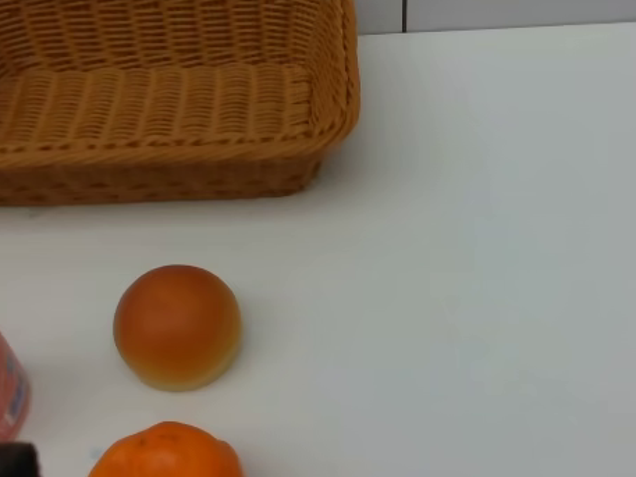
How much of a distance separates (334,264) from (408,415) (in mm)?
114

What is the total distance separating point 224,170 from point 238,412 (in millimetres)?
152

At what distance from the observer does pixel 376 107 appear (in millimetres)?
611

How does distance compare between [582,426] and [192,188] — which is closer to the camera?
[582,426]

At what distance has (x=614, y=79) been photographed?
0.615 meters

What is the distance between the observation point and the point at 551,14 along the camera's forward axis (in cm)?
66.0

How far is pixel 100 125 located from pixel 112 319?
17.5cm

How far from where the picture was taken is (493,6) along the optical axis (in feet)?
2.148

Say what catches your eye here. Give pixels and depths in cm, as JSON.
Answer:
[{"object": "peach-coloured fruit", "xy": [177, 326], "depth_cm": 42.0}, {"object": "tan basket", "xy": [134, 173], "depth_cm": 51.2}]

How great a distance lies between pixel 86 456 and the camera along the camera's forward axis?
42.5 cm

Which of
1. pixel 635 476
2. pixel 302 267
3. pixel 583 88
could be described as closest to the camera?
pixel 635 476

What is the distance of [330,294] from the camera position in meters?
0.489

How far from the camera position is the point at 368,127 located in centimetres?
59.6

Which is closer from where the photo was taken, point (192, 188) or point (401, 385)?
point (401, 385)

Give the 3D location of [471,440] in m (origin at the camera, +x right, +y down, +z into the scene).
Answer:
(0.076, 0.101, 0.415)

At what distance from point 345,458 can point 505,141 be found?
26.6 cm

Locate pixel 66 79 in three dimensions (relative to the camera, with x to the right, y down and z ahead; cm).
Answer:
(-18.9, -11.9, 64.5)

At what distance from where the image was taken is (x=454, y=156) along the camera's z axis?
1.862ft
